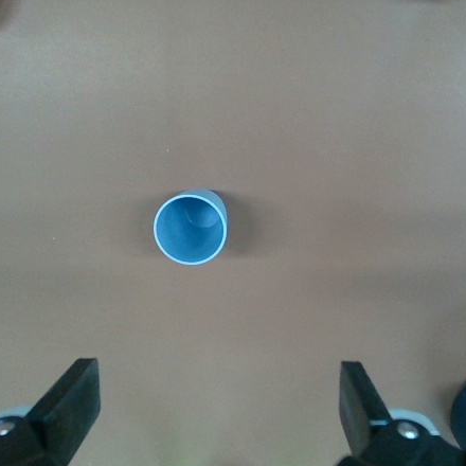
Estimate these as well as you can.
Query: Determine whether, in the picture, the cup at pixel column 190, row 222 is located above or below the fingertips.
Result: The cup at pixel column 190, row 222 appears above the fingertips in the picture.
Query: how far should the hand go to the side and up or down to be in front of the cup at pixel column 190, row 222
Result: In its own frame, the gripper should go toward the cup at pixel column 190, row 222 by 2.5 inches to the left and 0.6 inches up.
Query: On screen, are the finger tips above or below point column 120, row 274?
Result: In the image, the finger tips are below point column 120, row 274.
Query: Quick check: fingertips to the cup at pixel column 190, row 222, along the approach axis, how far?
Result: In the pointing direction, the distance still to close between the jaws and the cup at pixel column 190, row 222 is 14.8 inches.
